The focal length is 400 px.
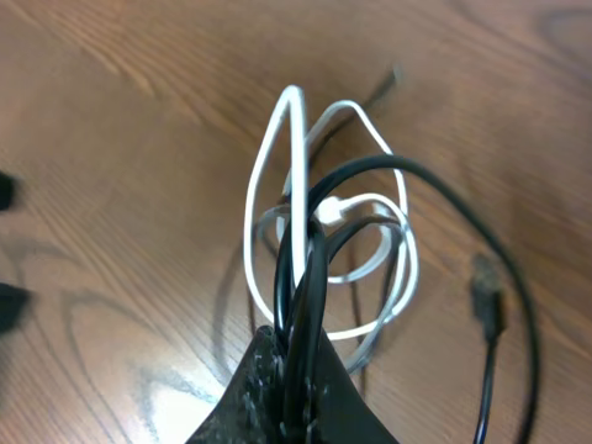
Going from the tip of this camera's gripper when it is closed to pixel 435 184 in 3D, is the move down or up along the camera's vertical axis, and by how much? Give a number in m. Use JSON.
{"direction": "up", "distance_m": 0.066}

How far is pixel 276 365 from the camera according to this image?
0.241 ft

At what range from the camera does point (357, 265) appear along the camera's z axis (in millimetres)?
334

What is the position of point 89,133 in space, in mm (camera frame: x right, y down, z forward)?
(-228, -97, 430)

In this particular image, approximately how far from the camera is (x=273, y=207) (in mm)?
359

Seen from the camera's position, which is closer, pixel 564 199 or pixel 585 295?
pixel 585 295

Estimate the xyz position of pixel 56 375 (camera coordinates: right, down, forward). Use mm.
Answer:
(-219, 140, 355)

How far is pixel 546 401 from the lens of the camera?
0.282 metres

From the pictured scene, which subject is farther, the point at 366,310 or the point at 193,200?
the point at 193,200

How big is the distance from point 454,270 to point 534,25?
24.1 centimetres

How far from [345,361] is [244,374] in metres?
0.260

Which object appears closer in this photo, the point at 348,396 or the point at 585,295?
the point at 348,396

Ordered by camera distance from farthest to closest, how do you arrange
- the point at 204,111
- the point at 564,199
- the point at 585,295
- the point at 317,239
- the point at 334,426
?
1. the point at 204,111
2. the point at 564,199
3. the point at 585,295
4. the point at 317,239
5. the point at 334,426

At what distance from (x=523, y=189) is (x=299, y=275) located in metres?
0.296

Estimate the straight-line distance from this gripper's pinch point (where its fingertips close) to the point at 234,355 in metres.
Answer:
0.252

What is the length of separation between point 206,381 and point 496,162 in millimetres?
302

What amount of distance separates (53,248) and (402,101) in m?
0.371

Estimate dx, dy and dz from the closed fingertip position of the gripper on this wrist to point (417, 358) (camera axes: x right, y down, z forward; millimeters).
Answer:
(95, 68, 210)

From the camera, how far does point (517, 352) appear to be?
0.964 ft

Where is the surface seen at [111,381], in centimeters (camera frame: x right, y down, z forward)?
(-16.2, 14.0, 34.4)

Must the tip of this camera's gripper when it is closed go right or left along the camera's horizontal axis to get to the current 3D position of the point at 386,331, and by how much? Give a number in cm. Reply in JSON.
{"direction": "right", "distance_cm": 7.4}

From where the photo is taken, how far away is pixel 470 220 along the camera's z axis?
0.327 m

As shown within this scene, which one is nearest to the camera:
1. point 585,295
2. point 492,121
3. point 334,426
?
point 334,426

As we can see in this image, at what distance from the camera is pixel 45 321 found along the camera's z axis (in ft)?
1.224

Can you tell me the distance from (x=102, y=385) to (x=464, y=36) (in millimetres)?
458

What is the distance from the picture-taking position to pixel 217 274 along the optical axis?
35.4 cm

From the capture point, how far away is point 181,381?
33.2cm
